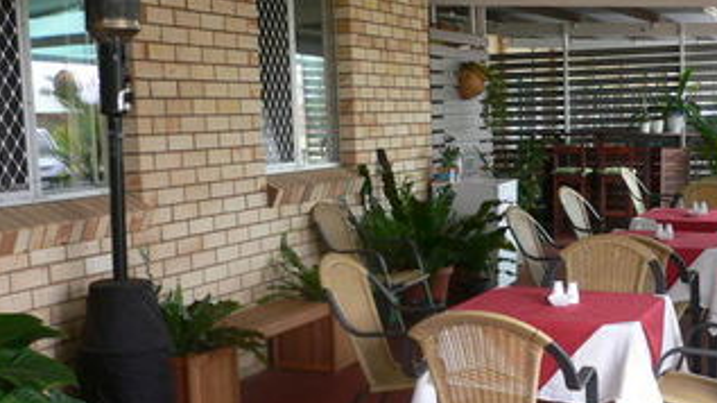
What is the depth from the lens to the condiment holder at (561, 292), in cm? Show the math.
Edge pixels: (547, 295), (580, 295)
Actual size parallel to the image plane: about 12.9 cm
Apparent size = 580 - 547 = 33 px
Focal length: about 1100 px
Distance = focal length * actual size / apparent size = 1100 * 12.9 / 33 = 430.0 cm
